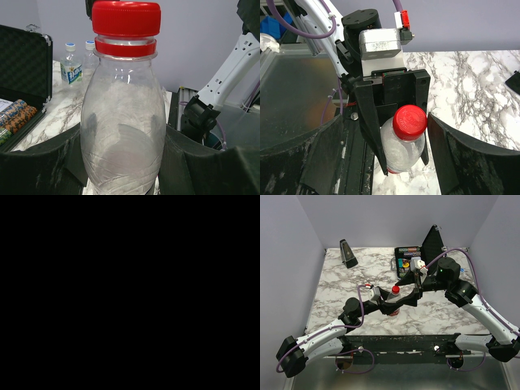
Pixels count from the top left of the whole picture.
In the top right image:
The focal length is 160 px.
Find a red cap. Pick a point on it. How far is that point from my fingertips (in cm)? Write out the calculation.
Where the fingertips would meet: at (384, 119), depth ~ 14.9 cm
Red cap: at (410, 122), depth ~ 14.2 cm
Forward = object depth - fingertip depth = 14.2 - 14.9 = -0.7 cm
Right of the fingertips ~ 2.3 cm
Down from the fingertips ~ 0.1 cm
Distance = sqrt(forward**2 + right**2 + down**2) = sqrt((-0.7)**2 + 2.3**2 + 0.1**2) = 2.4 cm
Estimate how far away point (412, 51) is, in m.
0.791
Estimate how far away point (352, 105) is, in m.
0.601
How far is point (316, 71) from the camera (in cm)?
71.7
